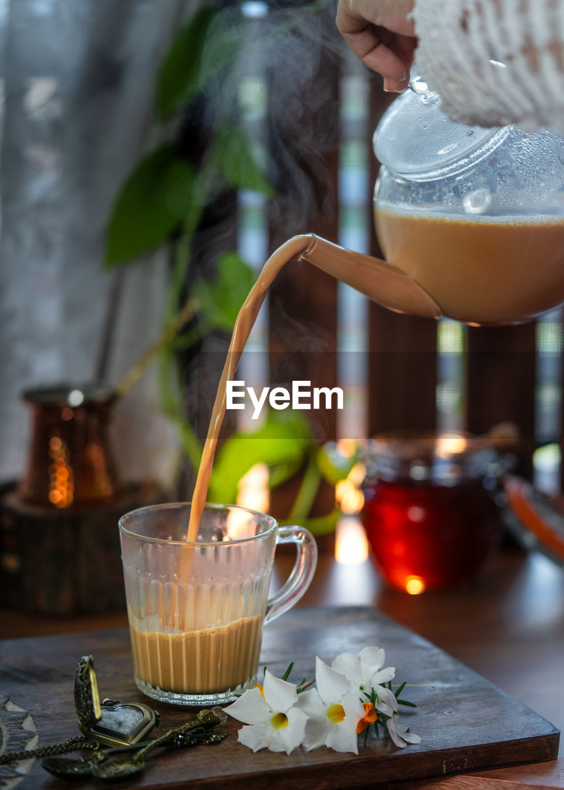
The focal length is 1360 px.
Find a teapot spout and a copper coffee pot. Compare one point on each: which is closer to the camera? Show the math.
Teapot spout: pixel (371, 277), depth: about 69.1 cm
Copper coffee pot: pixel (70, 447), depth: about 95.5 cm
Compare the depths: 69.1 < 95.5
Closer to the camera: teapot spout
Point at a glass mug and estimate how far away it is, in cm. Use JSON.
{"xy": [205, 597], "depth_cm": 68.5}
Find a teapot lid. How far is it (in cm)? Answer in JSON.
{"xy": [428, 136], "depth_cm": 66.9}
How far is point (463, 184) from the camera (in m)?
0.669
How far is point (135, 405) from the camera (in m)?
1.093
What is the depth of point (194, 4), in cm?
105.4
